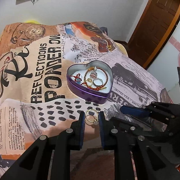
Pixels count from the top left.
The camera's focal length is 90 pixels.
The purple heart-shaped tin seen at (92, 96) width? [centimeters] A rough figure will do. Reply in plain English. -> 10 centimetres
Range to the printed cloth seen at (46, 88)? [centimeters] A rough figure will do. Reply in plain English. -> 16 centimetres or so.
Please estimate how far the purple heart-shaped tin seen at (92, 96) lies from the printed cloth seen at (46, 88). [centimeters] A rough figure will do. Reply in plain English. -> It's about 9 centimetres.
